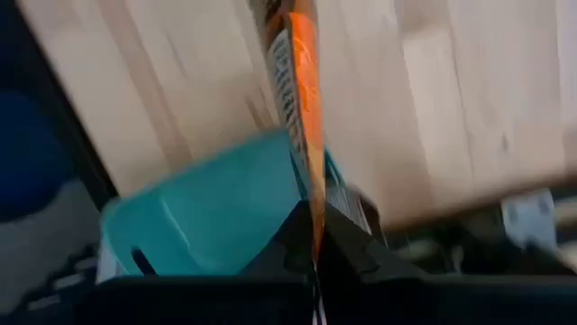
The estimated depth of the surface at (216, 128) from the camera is 30 centimeters.
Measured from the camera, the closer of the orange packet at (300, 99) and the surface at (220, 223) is the orange packet at (300, 99).
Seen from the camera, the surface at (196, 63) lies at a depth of 28 centimeters.
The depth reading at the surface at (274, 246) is 7 centimeters.
